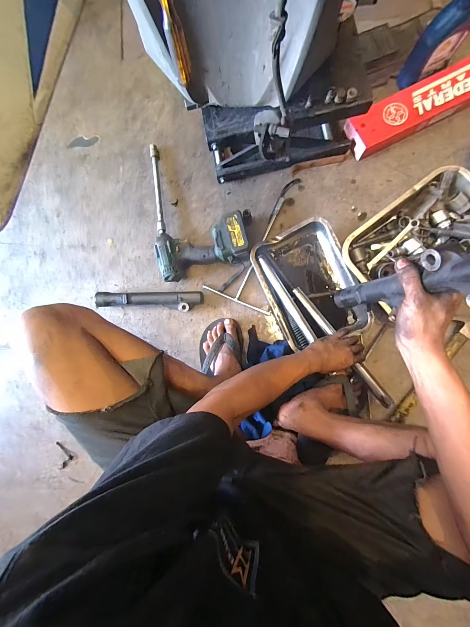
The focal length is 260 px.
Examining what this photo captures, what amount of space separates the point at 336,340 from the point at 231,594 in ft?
1.478

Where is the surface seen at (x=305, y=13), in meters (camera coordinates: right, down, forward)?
(0.113, -0.476, 0.409)

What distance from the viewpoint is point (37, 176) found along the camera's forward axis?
30.44 inches

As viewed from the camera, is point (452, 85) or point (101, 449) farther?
point (452, 85)

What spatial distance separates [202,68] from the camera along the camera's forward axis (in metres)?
0.511

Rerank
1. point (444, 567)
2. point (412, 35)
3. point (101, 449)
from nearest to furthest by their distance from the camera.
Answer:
point (444, 567), point (101, 449), point (412, 35)

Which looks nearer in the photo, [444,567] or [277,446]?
[444,567]

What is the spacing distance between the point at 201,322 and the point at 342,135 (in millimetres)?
648

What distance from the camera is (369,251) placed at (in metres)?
0.674

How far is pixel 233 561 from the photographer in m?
0.255

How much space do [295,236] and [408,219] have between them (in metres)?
0.280

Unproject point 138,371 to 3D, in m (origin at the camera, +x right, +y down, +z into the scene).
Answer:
(-0.172, 0.104, 0.459)

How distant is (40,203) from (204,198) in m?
0.499

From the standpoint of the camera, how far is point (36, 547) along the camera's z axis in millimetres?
162

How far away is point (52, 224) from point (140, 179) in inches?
11.68

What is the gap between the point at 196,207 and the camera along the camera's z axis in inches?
29.19

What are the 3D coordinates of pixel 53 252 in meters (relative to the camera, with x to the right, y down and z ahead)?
(-0.533, -0.180, 0.756)

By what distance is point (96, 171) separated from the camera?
76.7 cm

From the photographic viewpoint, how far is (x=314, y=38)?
0.423 meters

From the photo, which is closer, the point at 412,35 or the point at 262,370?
the point at 262,370

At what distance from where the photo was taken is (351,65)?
561 millimetres

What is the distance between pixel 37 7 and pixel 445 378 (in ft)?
1.559

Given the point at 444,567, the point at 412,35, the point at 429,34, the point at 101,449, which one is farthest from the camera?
the point at 412,35
